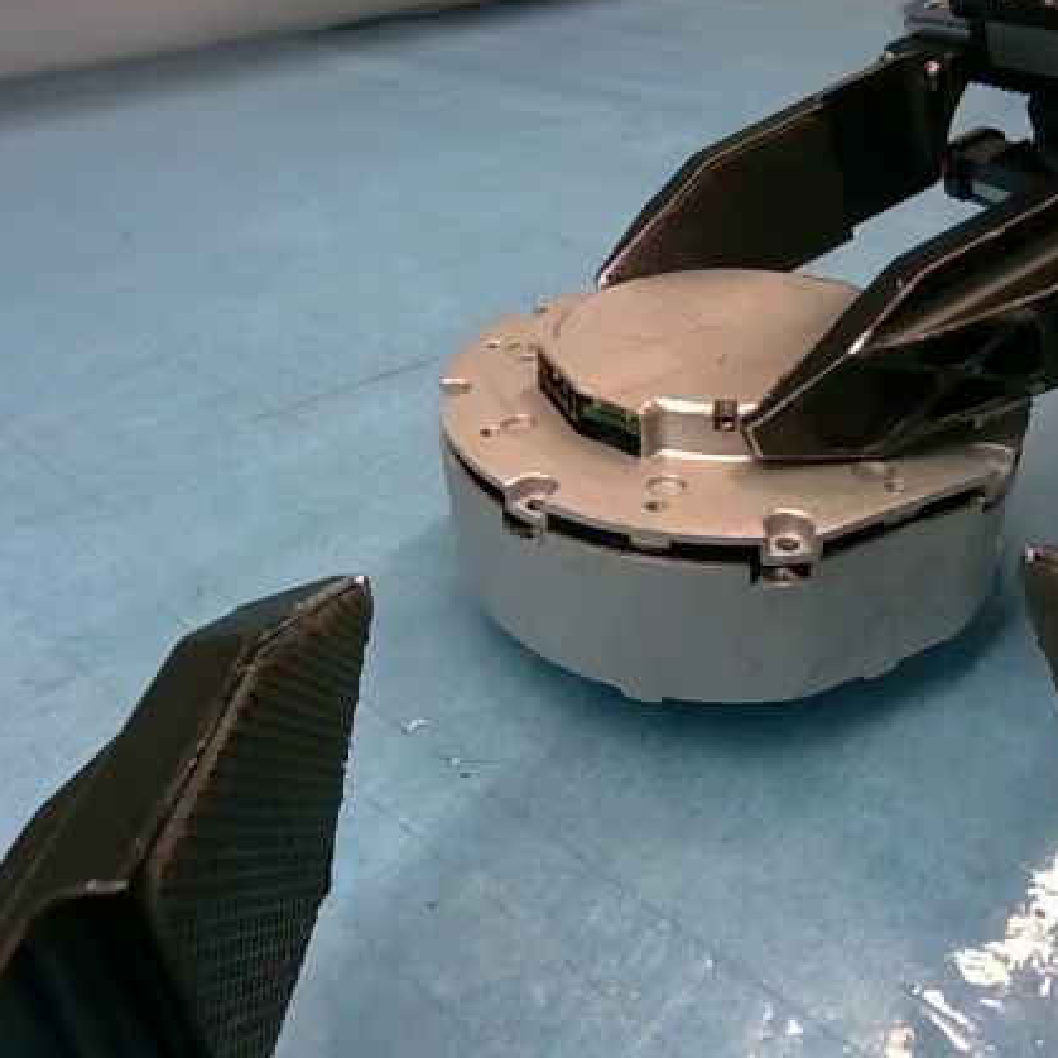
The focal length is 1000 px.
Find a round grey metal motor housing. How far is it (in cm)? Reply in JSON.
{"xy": [670, 566], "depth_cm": 12.6}
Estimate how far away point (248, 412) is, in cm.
23.1
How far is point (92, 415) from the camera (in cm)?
23.2
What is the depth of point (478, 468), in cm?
14.1
